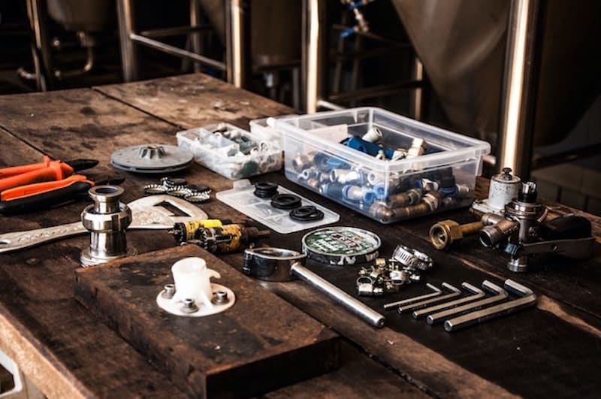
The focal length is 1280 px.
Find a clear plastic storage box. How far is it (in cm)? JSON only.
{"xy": [388, 166], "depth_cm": 191.2}
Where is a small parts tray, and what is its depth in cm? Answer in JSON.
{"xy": [268, 211], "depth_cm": 198.9}
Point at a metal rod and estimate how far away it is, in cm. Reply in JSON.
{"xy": [176, 51], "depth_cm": 374.9}
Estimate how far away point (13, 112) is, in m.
2.555
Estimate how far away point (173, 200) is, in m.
2.014
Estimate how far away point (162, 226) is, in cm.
193.0
